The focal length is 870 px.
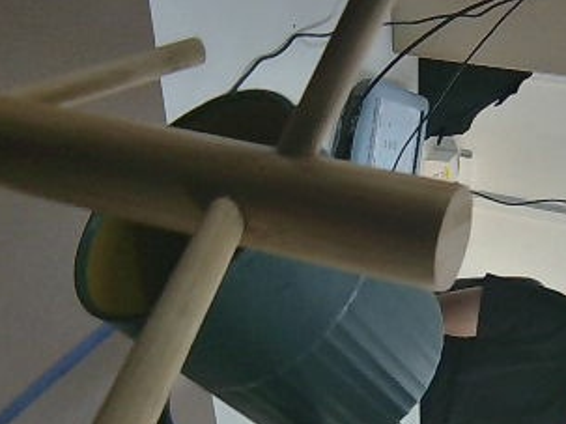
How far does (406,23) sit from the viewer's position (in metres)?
1.13

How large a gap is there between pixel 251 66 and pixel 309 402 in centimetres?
63.2

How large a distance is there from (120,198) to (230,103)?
2.31 inches

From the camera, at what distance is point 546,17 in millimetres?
1042

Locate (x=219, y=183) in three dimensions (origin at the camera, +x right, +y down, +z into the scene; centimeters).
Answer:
(-1.5, -0.6, 21.0)

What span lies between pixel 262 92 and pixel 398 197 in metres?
0.09

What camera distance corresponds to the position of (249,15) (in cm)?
84.7

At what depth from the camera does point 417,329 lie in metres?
0.28

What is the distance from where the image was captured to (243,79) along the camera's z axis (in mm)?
855

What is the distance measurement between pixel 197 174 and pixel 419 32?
0.97 metres

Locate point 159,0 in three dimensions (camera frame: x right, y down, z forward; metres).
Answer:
(-0.095, -0.165, 0.728)

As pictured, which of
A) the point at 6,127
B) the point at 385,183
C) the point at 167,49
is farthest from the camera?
the point at 167,49

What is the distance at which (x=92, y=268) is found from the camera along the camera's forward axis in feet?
0.91

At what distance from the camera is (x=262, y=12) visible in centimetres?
86.5

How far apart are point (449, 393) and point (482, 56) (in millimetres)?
961

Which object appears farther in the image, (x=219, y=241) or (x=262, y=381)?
(x=262, y=381)

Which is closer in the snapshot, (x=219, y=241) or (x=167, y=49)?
(x=219, y=241)

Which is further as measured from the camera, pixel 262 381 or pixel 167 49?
pixel 167 49

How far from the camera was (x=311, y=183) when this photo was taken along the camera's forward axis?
201 millimetres

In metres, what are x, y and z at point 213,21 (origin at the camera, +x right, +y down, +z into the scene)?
(-0.059, -0.166, 0.800)

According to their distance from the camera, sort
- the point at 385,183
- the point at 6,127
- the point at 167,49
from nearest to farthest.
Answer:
the point at 385,183
the point at 6,127
the point at 167,49

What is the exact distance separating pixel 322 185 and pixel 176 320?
49 millimetres

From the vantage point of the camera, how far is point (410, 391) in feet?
0.92
